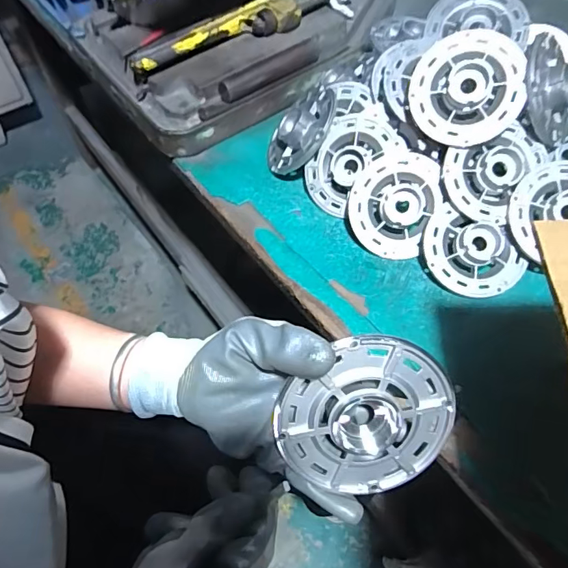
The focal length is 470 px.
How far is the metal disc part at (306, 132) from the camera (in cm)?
57.0
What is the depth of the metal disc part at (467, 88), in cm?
47.6
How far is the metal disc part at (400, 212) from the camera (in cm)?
51.0
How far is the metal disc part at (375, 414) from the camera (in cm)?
30.2
